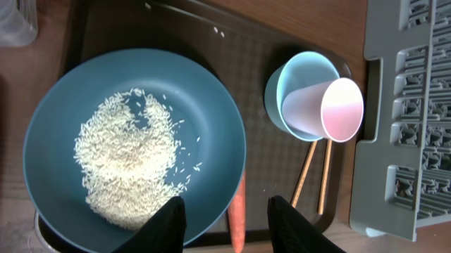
Name the side of the rice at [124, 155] where the cup isn't, right or left.
Answer: left
Looking at this photo, which side of the orange carrot holds the cup, left or right?
Answer: right
Suppose the robot spins its wrist half a turn around the camera's viewing axis. Would the rice then appear right or left of the orange carrot?
Answer: right
